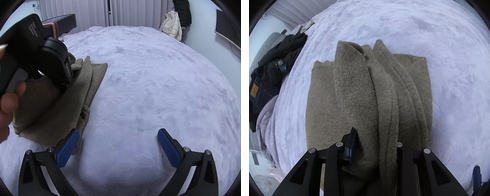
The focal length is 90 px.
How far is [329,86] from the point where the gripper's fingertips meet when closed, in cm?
10.3

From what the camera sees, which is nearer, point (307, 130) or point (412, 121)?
point (412, 121)

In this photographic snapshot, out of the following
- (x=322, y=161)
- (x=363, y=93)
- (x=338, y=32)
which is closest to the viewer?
(x=322, y=161)

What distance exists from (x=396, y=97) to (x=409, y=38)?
0.425 feet

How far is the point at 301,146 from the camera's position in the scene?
20.4 centimetres

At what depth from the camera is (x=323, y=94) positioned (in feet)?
0.516

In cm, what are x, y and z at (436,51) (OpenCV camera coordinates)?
(11.9, -9.3, 11.6)

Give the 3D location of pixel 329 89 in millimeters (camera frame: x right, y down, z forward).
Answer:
(-74, -26, 157)

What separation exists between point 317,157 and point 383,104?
0.302 ft

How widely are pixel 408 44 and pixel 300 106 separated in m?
0.328

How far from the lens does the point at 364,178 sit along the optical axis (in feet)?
0.270

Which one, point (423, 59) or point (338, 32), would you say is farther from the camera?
point (338, 32)

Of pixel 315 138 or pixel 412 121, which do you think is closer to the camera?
pixel 412 121

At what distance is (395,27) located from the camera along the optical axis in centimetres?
15.6

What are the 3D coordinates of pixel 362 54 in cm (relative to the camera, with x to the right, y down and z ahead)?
(-1.3, -8.5, 14.8)

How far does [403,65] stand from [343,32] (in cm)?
23.5

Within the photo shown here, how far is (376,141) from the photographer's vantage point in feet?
0.326

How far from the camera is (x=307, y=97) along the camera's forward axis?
0.225m

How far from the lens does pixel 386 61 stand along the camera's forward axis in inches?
5.39

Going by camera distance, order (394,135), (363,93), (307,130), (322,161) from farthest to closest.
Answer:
1. (307,130)
2. (363,93)
3. (394,135)
4. (322,161)

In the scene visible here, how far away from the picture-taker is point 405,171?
0.045m

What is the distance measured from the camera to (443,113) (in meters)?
0.104

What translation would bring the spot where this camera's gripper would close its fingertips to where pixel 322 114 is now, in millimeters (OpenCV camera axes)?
(-82, -16, 15)

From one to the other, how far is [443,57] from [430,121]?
0.375 feet

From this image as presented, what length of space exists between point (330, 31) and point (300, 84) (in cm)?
23.5

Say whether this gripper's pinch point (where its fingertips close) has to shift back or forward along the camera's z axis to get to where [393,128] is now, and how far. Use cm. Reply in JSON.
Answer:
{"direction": "back", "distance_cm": 3.5}

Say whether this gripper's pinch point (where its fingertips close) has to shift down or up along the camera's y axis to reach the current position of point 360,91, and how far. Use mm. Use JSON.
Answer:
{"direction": "up", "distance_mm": 49}
